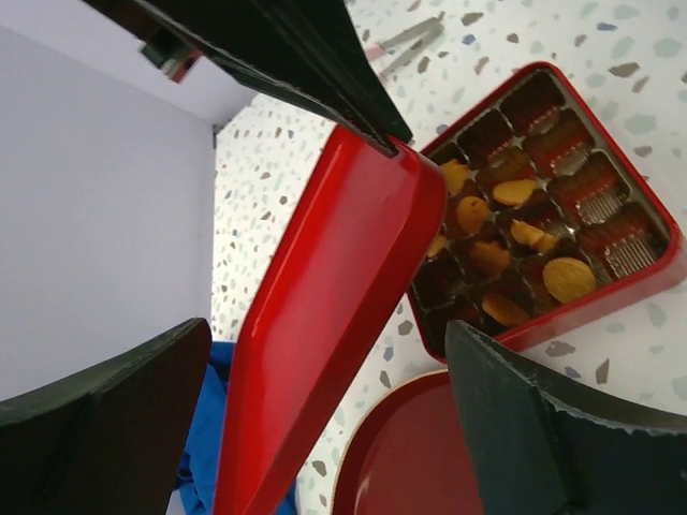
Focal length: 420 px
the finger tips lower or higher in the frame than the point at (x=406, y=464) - Higher.
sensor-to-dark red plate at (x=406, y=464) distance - 15.1in.
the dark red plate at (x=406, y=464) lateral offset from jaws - Right 2.4in.
